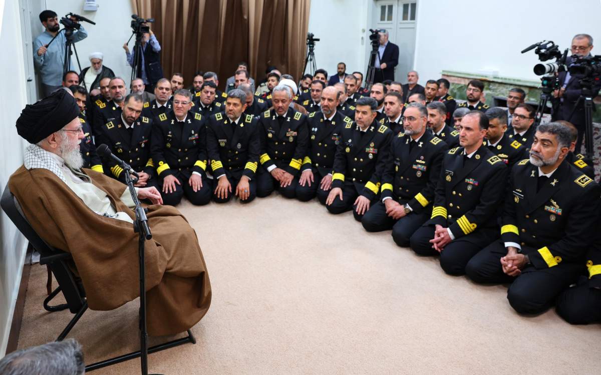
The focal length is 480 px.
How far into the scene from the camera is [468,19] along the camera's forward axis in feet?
23.9

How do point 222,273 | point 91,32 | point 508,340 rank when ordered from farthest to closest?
1. point 91,32
2. point 222,273
3. point 508,340

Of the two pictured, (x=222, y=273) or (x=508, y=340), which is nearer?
(x=508, y=340)

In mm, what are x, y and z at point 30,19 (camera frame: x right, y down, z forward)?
(-3281, -2044, 5848)

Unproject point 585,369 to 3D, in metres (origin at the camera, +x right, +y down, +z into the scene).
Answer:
(1.41, 0.90, 2.38)

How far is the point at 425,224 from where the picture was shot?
364 centimetres

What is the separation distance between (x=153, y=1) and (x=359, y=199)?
200 inches

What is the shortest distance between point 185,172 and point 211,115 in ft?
2.03

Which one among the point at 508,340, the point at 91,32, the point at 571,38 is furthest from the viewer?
the point at 91,32

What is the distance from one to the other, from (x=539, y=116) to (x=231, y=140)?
3.10 metres

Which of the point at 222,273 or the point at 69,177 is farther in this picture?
the point at 222,273

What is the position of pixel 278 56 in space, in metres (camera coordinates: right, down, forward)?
(-0.41, -2.41, 8.82)

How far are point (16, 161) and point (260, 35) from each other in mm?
6341

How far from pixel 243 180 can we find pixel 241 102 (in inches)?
29.8

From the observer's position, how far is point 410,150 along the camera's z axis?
4020 millimetres

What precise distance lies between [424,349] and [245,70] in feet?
18.0

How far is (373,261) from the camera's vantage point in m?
3.47

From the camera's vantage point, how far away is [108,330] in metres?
2.56

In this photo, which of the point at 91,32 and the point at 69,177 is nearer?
the point at 69,177

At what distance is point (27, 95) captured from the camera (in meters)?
3.94

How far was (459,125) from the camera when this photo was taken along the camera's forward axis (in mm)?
4367

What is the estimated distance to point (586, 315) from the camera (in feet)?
8.90

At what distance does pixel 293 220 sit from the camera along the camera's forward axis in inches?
166
